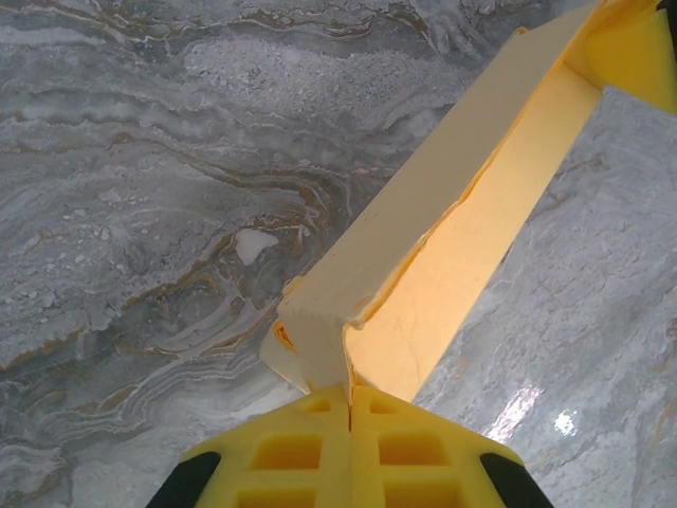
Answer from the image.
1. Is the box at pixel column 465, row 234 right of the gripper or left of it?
right
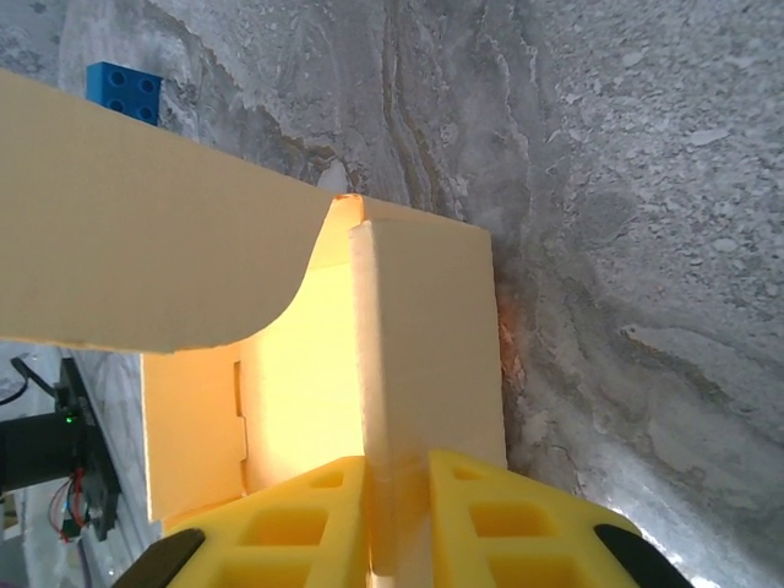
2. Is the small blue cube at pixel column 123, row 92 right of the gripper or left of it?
left
